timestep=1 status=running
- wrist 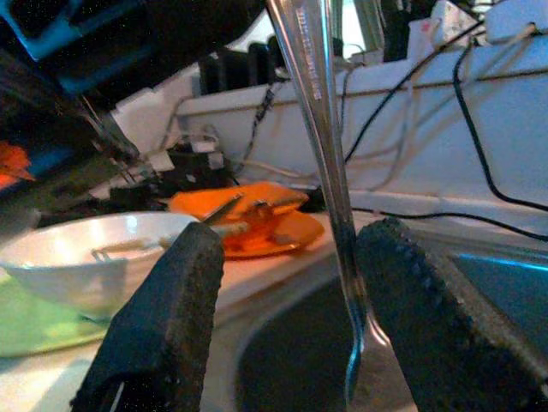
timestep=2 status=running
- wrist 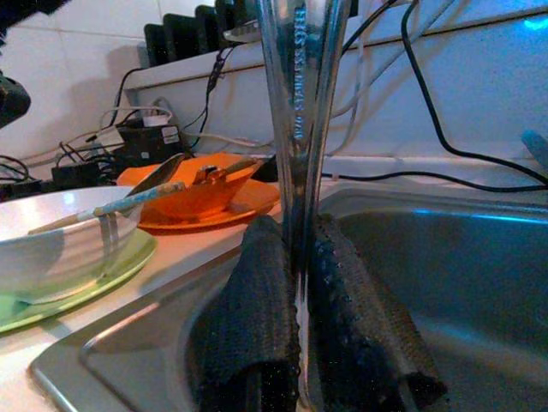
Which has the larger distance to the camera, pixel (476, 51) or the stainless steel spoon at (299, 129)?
pixel (476, 51)
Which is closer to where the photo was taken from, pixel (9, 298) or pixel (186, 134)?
pixel (9, 298)
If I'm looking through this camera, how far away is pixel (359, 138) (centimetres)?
approximately 52.2 centimeters
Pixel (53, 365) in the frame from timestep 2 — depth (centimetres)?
approximately 20.0 centimeters
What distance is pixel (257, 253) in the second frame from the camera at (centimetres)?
approximately 7.7 centimeters
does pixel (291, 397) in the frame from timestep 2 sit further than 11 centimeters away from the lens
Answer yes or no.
no
